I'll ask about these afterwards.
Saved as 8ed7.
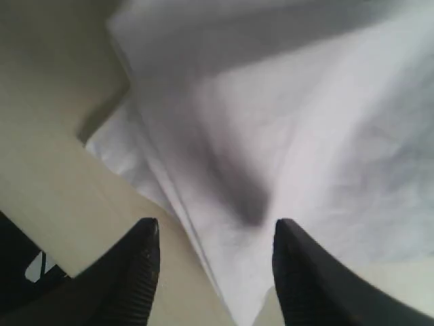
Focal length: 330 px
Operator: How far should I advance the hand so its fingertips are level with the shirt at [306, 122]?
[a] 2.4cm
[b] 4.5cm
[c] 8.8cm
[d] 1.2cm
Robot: b
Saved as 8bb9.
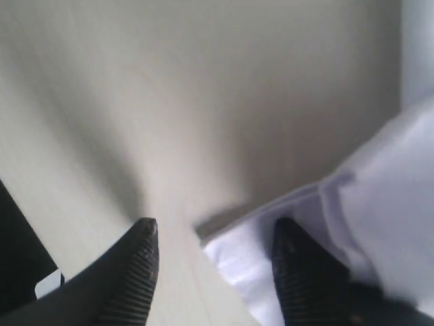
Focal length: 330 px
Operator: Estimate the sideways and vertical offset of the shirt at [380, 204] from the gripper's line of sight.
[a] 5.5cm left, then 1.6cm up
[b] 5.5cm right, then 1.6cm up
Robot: b
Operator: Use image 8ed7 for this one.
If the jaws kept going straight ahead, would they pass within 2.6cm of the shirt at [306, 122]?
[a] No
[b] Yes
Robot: a
